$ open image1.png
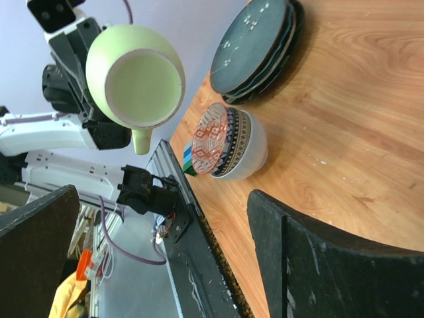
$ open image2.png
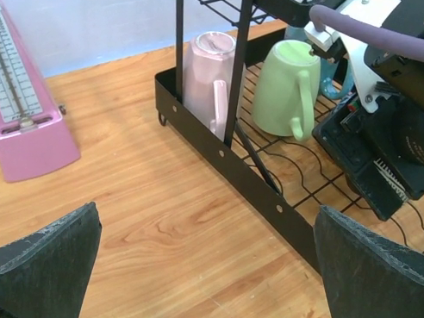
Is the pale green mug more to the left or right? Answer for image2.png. Right
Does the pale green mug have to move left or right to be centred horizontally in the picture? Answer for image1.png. Right
